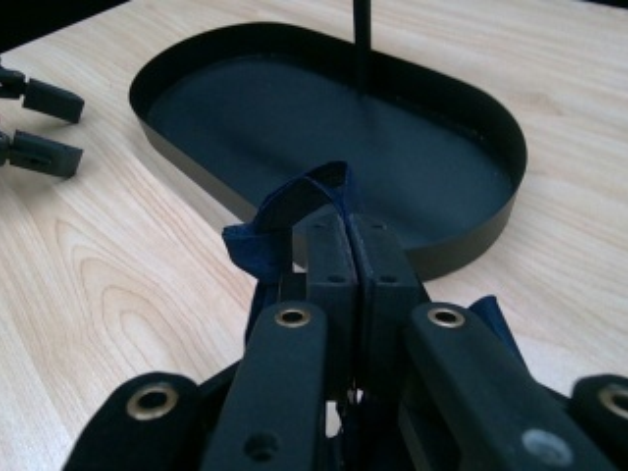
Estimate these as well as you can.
(1) Find out if the point at column 209, row 142 is farther than 46 cm from the camera
Answer yes or no.
Solution: no
(2) Find out if the point at column 336, row 301 is farther than 20 cm from the camera
Answer yes or no.
Solution: no
(3) Find out if the point at column 534, row 81 is farther than 68 cm from the camera
Answer yes or no.
Solution: no
(4) Find out if the point at column 69, row 252 is farther than 50 cm from the camera
Answer yes or no.
Solution: no
(5) Find out if the point at column 36, row 71 is farther than 80 cm from the camera
Answer yes or no.
Solution: no
(6) Find out if the point at column 8, row 342 is farther than 30 cm from the camera
Answer yes or no.
Solution: no
